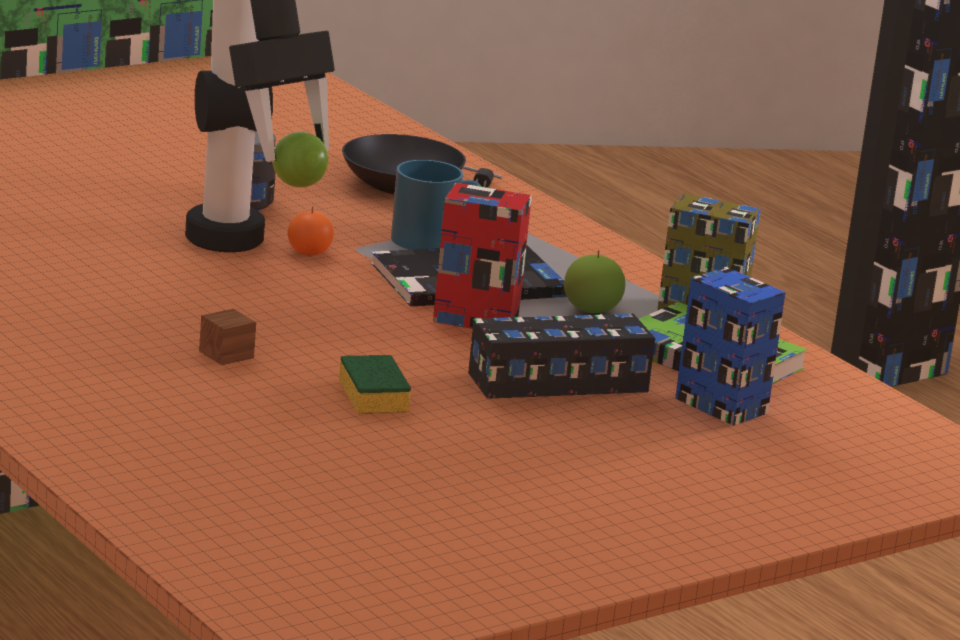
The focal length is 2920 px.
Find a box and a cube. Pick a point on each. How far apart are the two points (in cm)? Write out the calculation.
Box: at (561, 355), depth ≈ 355.1 cm
Cube: at (227, 336), depth ≈ 355.1 cm
Gap across the image ≈ 40.7 cm
Depth gap = 355.1 − 355.1 = 0.0 cm
Distance = √(gap across the image² + depth gap²) = √(40.7² + 0.0²) = 40.7 cm
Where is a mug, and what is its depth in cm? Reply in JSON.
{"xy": [422, 202], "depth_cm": 395.3}
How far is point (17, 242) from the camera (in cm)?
387.2
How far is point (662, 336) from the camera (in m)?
3.709
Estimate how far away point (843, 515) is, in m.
3.336
